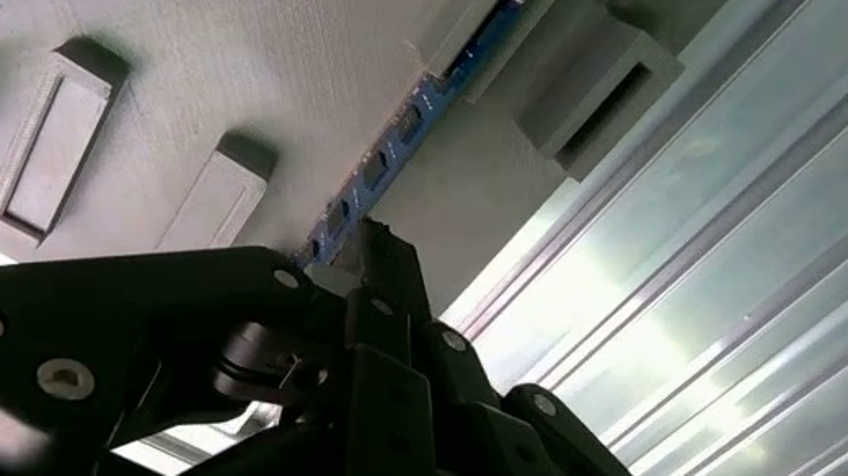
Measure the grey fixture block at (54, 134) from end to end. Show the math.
True size ≈ 5.9 cm
Endpoints: (10, 227), (98, 45)
Size in the image = √((98 - 10)² + (227 - 45)²) = 202 px
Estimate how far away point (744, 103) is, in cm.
18.2
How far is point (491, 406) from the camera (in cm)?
11.4
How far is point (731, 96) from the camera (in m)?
0.182
